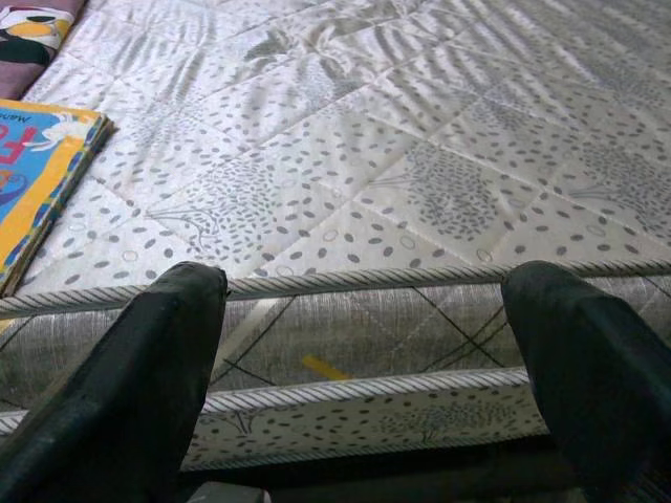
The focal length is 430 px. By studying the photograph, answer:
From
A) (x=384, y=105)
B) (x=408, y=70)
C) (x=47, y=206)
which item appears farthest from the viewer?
(x=408, y=70)

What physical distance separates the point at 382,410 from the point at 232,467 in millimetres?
149

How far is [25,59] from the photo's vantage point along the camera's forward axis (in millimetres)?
411

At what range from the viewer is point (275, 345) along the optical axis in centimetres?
24.8

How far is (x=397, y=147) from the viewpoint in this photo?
0.34 meters

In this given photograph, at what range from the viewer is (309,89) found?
0.41 m

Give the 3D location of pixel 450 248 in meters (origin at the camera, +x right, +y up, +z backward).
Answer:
(0.072, -0.001, -0.271)

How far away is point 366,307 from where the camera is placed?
248mm

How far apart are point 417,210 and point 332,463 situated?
9.27 inches

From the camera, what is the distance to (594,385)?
0.07 meters

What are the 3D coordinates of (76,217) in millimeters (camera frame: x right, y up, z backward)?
(-175, 21, -286)

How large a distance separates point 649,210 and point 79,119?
43.9 cm

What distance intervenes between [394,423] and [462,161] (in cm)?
20.5

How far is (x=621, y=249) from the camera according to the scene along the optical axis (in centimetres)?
27.6

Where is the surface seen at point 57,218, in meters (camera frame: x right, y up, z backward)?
(-0.187, 0.020, -0.285)

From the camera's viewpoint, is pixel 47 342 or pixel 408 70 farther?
pixel 408 70

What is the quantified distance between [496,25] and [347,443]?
51.0 cm

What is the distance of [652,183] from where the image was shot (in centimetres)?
32.2

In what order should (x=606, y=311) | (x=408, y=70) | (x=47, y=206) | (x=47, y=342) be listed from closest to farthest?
(x=606, y=311) < (x=47, y=342) < (x=47, y=206) < (x=408, y=70)

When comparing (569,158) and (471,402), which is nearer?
(471,402)

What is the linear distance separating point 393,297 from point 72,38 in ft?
1.58

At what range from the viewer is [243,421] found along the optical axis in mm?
280
